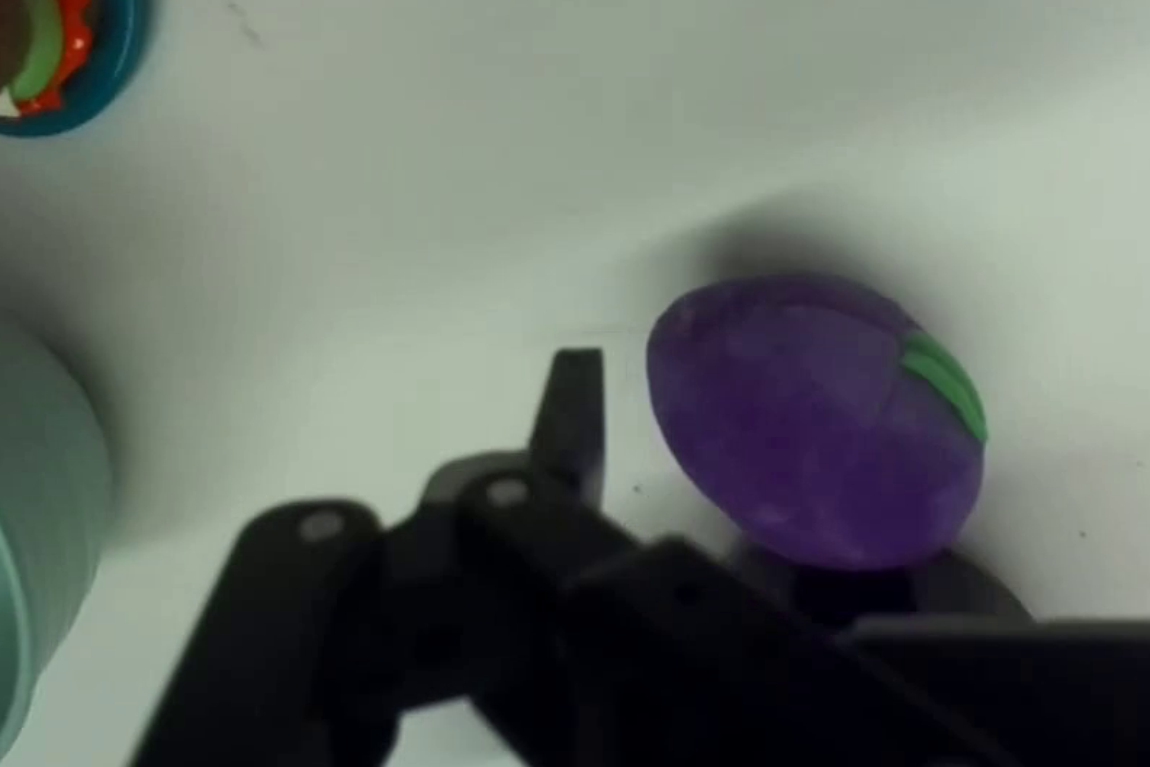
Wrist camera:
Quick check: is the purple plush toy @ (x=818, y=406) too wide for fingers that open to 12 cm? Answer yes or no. No
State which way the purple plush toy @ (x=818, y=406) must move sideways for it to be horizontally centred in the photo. Left
